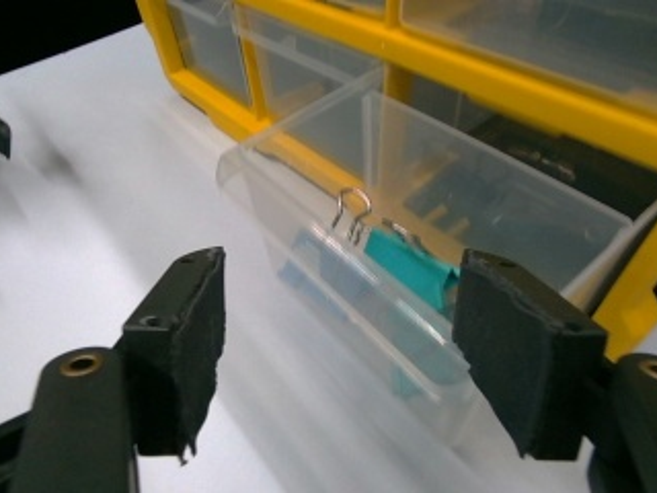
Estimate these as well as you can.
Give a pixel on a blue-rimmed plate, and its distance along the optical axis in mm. No blue-rimmed plate in view, so I can't say.
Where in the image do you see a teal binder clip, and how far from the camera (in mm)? x=411, y=270, 199 mm
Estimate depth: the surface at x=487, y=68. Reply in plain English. The camera is 163 mm from the surface at x=487, y=68.
